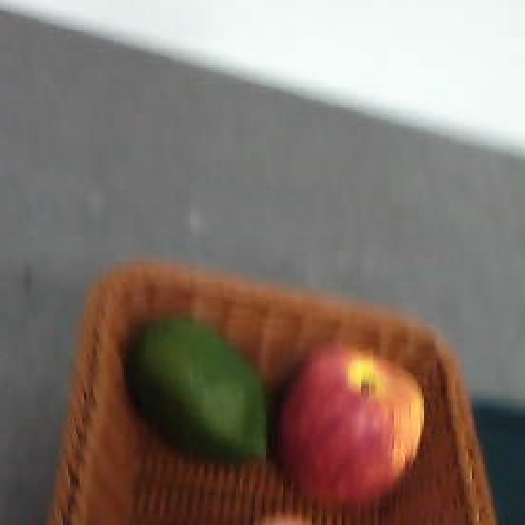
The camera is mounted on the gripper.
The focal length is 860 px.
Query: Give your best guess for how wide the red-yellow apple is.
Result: approximately 6.7 centimeters
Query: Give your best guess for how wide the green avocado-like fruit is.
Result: approximately 6.5 centimeters
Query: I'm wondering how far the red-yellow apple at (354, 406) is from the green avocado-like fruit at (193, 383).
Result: approximately 7.6 centimeters
